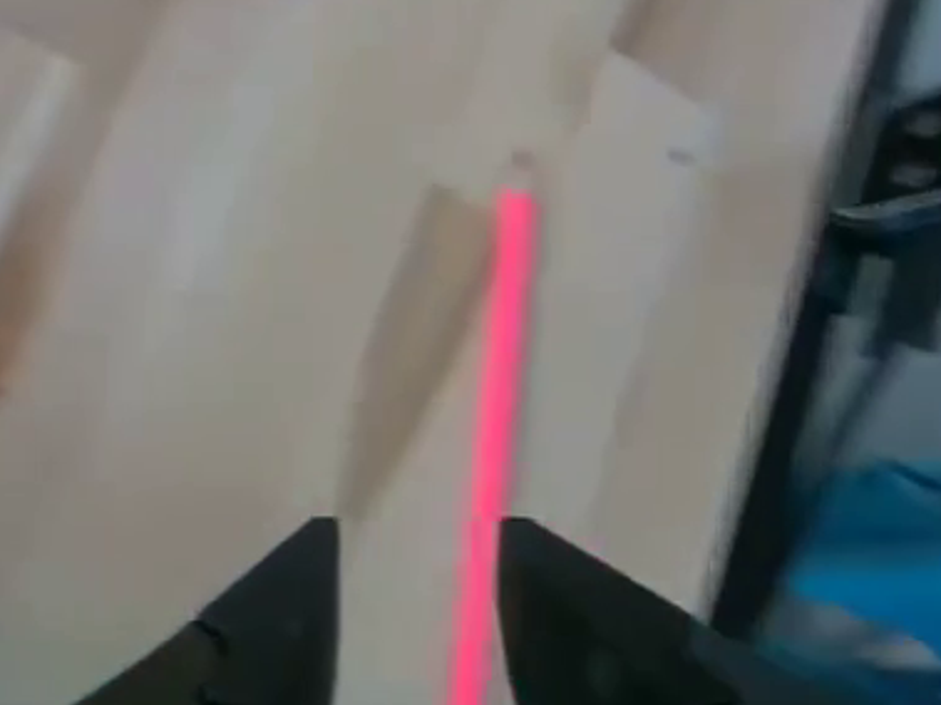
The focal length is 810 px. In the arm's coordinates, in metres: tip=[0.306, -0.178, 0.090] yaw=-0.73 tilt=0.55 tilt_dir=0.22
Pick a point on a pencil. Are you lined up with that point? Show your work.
Pencil: at (482, 462)
Spot straight below the gripper: (266, 528)
Offset right in the image ≈ 0.063 m
Offset up in the image ≈ 0.017 m
Image right, in the arm's axes = (cos(yaw), sin(yaw)) = (cos(-0.73), sin(-0.73)) = (0.745, -0.667)
Image up, in the arm's axes = (-sin(yaw), cos(yaw)) = (0.667, 0.745)
Move = offset right · image right + offset up · image up = 0.063 · (0.745, -0.667) + 0.017 · (0.667, 0.745) = (0.058, -0.029) m
New position = tip + move = (0.306, -0.178) + (0.058, -0.029) = (0.364, -0.207) m
Distance to move = √(0.058² + (-0.029)²) = 0.065 m
Lined up (within 0.02 m)? 0.065 ≥ 0.02, so no
